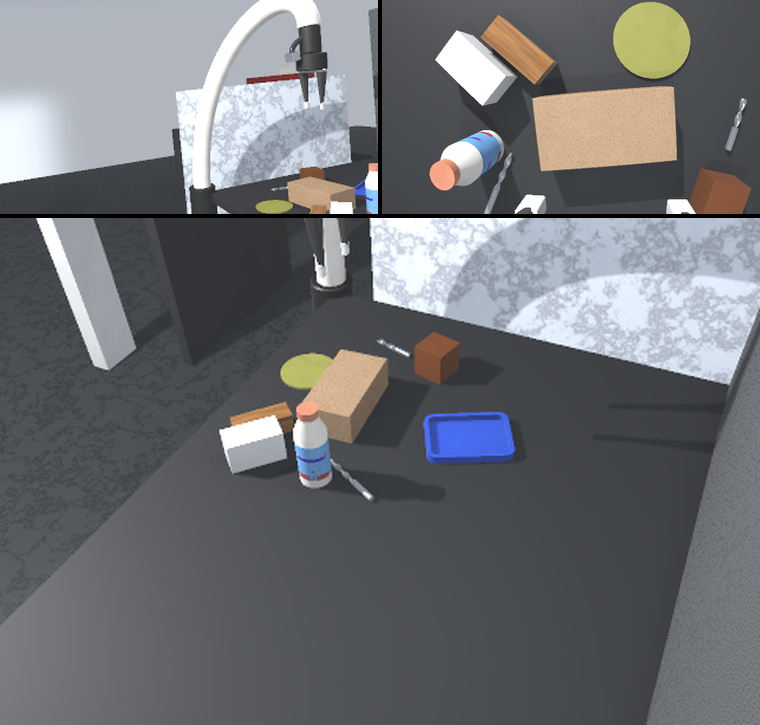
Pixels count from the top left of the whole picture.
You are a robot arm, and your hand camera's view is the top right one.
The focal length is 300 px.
Is the gap between the camera and the block located at [518, 50] smaller than 30 cm?

No.

In this image, which is closer: the surface at [408, 53] or the bottle located at [466, 160]?

bottle located at [466, 160]

distance camera the box located at [606, 127]
Give it in cm. Roughly is fine. Number only.

34

For this photo, is the cube located at [718, 198] or the surface at [438, 123] closer to the camera?

cube located at [718, 198]

For my depth test, please say which of the surface at [424, 193] and the coaster located at [652, 40] is the farther object.

surface at [424, 193]

Tell me the distance from the camera to the surface at [416, 144]. Give it in cm. Roughly is fine. Number only.

43

What distance is there between the bottle located at [466, 160] and the cube located at [718, 198]? Give it in cm. Roughly is fine. Number only.

30

